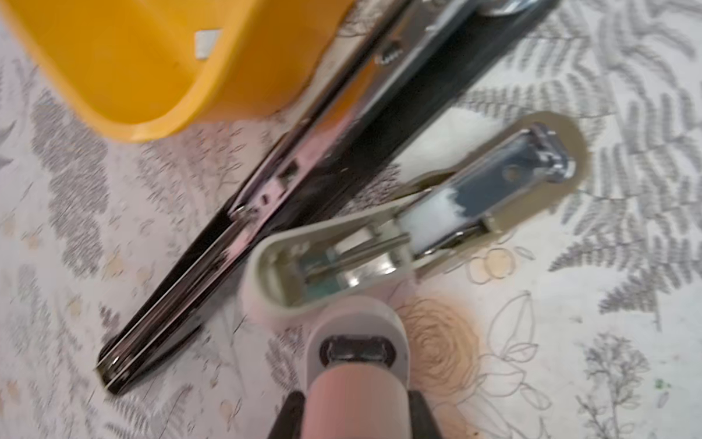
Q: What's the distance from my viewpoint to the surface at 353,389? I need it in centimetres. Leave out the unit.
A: 7.8
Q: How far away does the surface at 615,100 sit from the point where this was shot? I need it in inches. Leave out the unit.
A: 4.7
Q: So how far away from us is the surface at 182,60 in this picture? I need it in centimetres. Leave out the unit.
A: 19.0
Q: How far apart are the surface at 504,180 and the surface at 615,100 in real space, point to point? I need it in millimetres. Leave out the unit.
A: 41
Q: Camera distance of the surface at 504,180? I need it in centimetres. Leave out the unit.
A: 12.8
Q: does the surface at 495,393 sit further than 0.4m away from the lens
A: no
